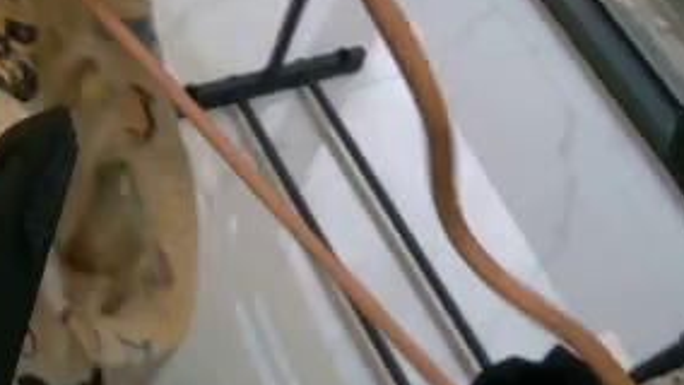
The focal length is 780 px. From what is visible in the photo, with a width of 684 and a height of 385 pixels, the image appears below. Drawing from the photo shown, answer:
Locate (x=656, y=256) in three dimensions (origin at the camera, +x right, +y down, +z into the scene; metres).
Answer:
(0.572, 0.115, 1.446)

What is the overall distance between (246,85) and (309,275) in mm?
342

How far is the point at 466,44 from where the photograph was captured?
5.169ft

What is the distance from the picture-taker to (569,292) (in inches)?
53.16

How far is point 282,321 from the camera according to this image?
3.839ft

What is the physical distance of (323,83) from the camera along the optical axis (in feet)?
4.66

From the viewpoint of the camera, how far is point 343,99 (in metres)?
1.42

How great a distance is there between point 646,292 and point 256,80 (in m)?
0.78

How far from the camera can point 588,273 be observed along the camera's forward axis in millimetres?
1384

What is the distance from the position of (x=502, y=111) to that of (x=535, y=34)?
247 millimetres

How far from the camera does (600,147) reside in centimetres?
153.8

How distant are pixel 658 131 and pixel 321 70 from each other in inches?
27.02

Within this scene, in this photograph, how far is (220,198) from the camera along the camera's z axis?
1235 millimetres

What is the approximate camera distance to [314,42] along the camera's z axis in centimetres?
146.1

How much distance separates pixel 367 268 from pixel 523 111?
502 millimetres

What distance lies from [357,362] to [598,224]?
55.4cm

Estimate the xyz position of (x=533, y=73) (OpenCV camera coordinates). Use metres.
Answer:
(0.389, -0.244, 1.590)

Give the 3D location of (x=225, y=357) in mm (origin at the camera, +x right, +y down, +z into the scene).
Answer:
(-166, 234, 1116)
